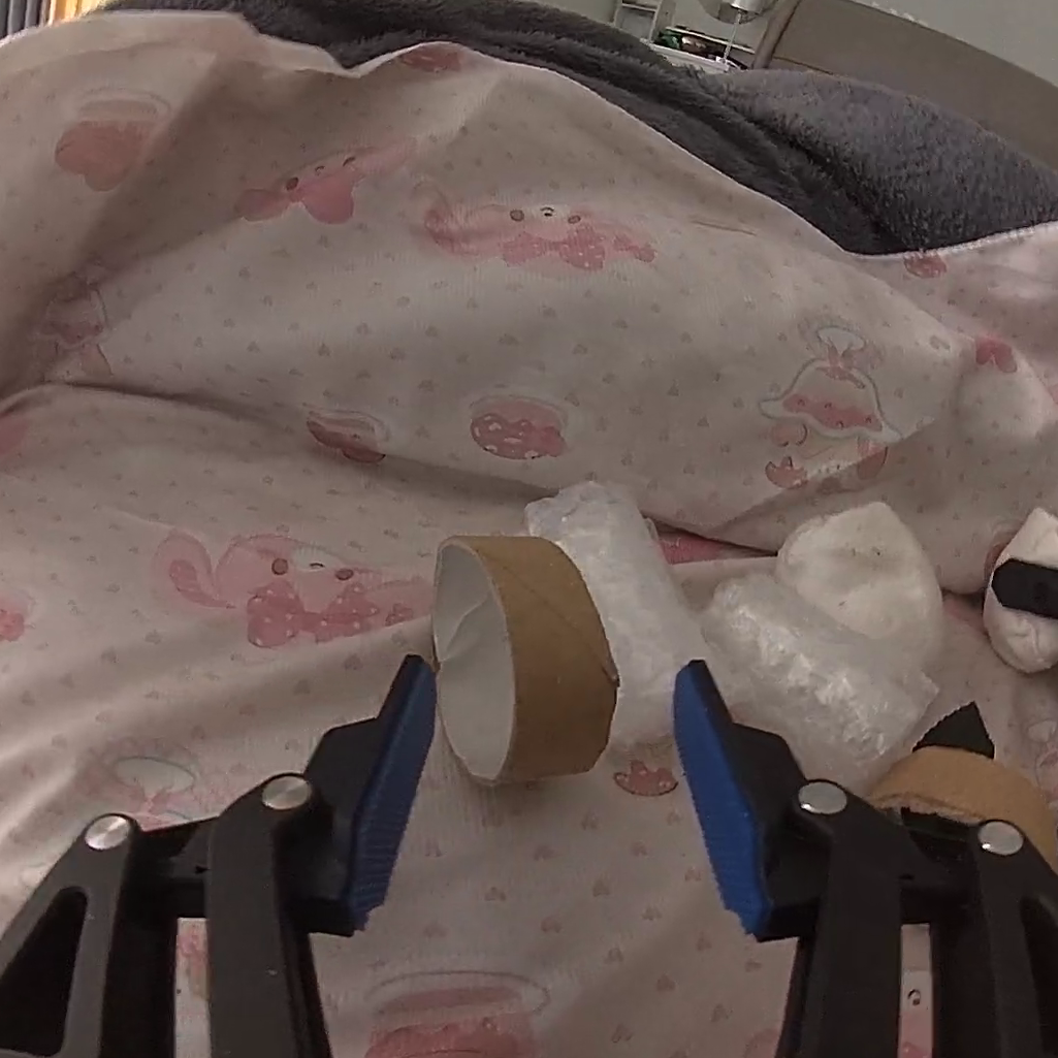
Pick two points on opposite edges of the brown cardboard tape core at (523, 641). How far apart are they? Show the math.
True span: about 4.9 cm
Edge pixels: (516, 536), (534, 780)
Apparent span = sqrt((534 - 516)^2 + (780 - 536)^2) = 245 px
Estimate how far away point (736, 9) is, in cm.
153.6
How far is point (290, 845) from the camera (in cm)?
6.6
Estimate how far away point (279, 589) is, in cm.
15.3
